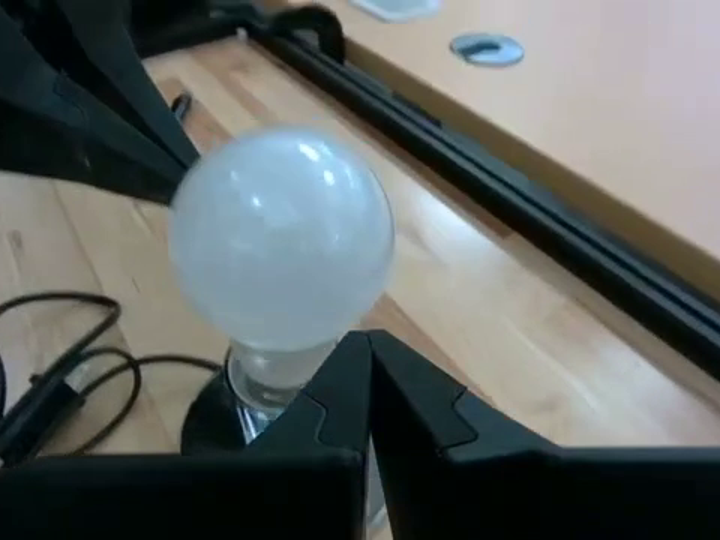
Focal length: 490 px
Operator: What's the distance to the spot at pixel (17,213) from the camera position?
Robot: 322 mm
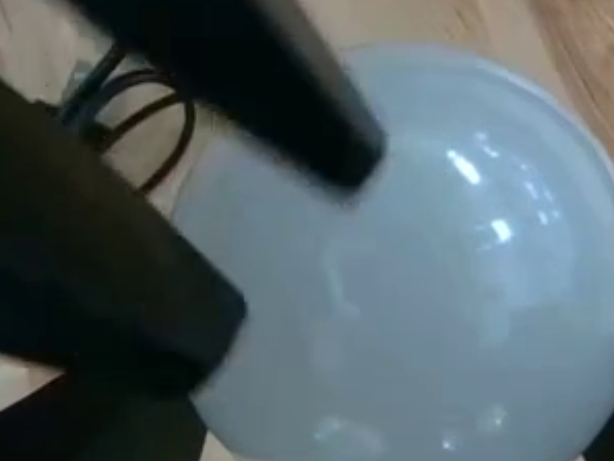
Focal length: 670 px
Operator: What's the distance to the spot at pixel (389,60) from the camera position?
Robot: 78 mm
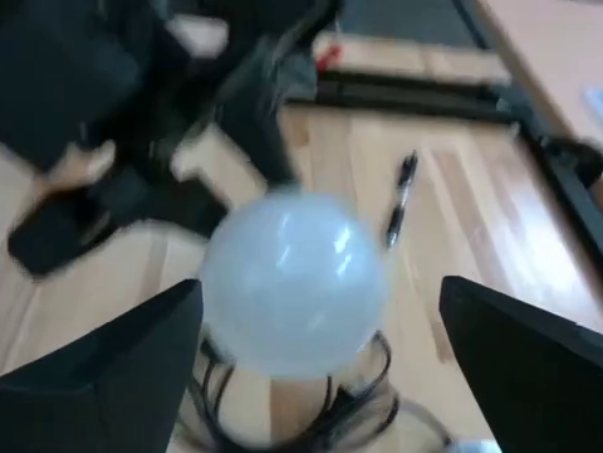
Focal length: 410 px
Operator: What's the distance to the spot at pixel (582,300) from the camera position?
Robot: 396 mm
